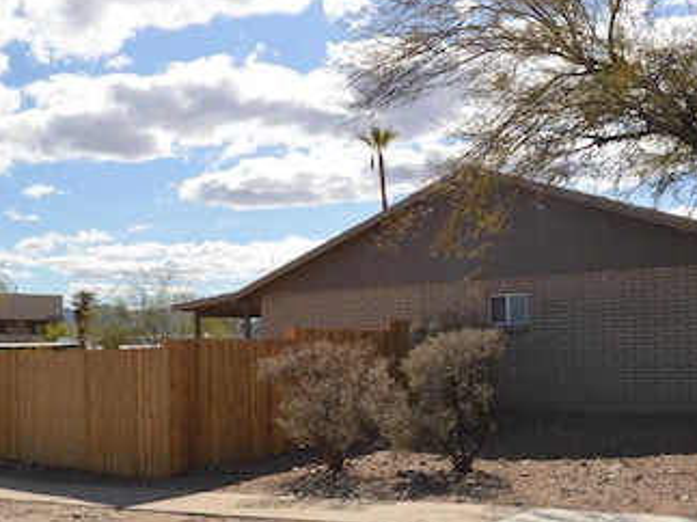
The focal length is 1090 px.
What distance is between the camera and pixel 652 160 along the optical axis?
13330 millimetres

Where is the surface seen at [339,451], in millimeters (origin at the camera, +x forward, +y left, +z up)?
(14740, 115, -2580)

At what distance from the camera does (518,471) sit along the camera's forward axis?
47.7 feet

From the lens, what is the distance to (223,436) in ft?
54.0

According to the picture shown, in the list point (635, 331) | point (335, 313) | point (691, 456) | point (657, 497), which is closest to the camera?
point (657, 497)

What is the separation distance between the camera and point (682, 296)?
18.5m

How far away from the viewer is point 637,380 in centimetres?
1906

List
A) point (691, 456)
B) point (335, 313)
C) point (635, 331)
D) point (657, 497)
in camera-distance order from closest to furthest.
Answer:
point (657, 497), point (691, 456), point (635, 331), point (335, 313)

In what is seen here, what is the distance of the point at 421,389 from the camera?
14.5 m

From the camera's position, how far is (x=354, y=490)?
538 inches

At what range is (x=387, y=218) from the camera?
71.4 ft

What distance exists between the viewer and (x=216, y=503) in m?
13.3

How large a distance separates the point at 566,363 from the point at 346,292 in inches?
225

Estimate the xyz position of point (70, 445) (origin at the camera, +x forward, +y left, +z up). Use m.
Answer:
(17.87, 4.39, -2.95)

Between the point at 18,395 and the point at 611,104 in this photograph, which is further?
the point at 18,395

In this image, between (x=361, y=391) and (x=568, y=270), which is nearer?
(x=361, y=391)

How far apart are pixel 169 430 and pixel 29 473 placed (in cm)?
344

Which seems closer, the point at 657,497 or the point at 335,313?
the point at 657,497

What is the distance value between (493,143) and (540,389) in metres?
8.39

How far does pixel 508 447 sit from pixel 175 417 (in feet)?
16.8

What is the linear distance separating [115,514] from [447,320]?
7.61 meters

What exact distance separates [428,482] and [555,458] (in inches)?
106

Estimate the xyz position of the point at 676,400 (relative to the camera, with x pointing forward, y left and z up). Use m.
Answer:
(18.55, -5.74, -2.43)
